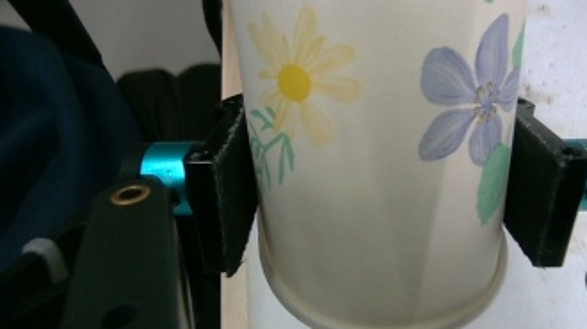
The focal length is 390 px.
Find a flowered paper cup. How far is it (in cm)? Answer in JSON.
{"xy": [379, 11], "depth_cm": 6.7}
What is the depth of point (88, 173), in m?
0.25
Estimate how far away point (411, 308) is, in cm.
8.5
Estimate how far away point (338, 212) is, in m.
0.08
